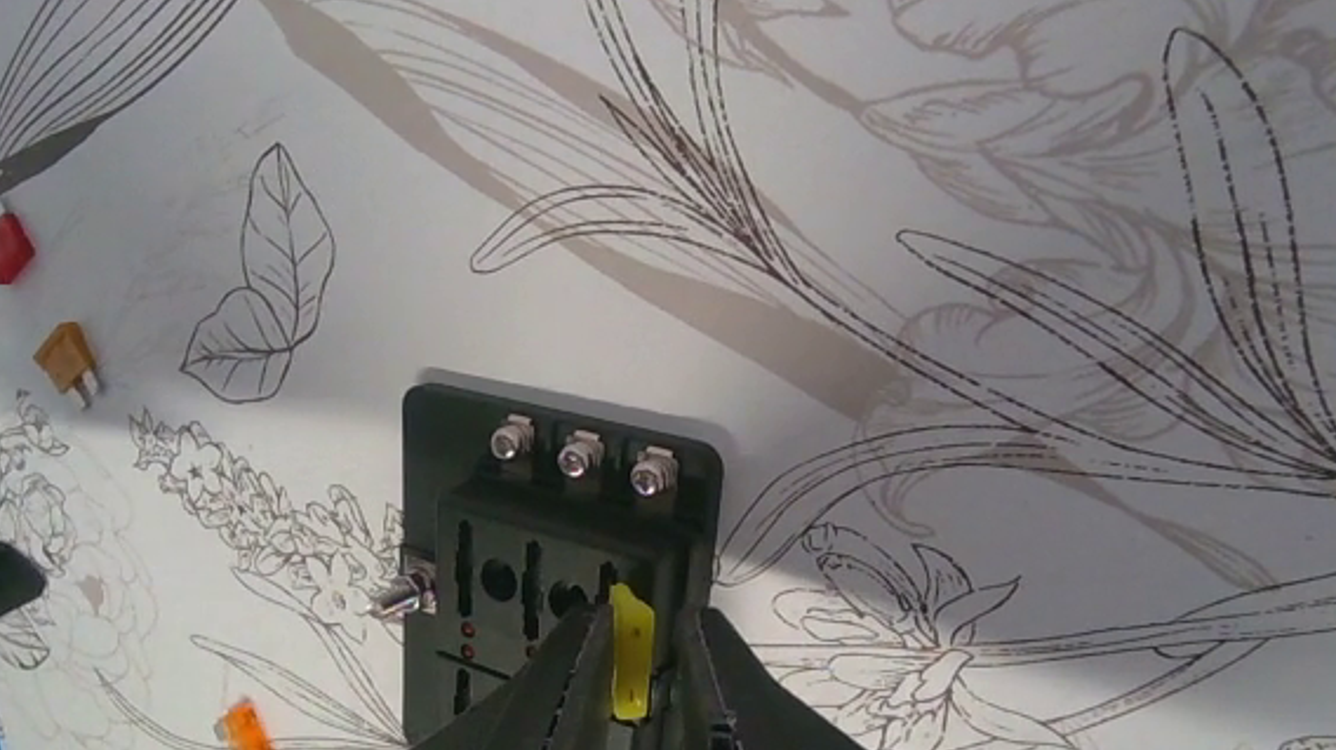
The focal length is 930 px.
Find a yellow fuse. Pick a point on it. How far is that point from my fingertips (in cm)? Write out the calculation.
Where the fingertips would meet: at (623, 627), depth ≈ 14.9 cm
Yellow fuse: at (633, 614), depth ≈ 15.3 cm
Forward = object depth - fingertip depth = 15.3 - 14.9 = 0.4 cm
Right of the fingertips ≈ 0.1 cm
Down from the fingertips ≈ -0.2 cm
Distance = √(forward² + right² + down²) = √(0.4² + 0.1² + (-0.2)²) = 0.5 cm
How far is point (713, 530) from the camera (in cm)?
16.5
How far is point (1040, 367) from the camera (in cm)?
13.5
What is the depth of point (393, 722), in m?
0.223
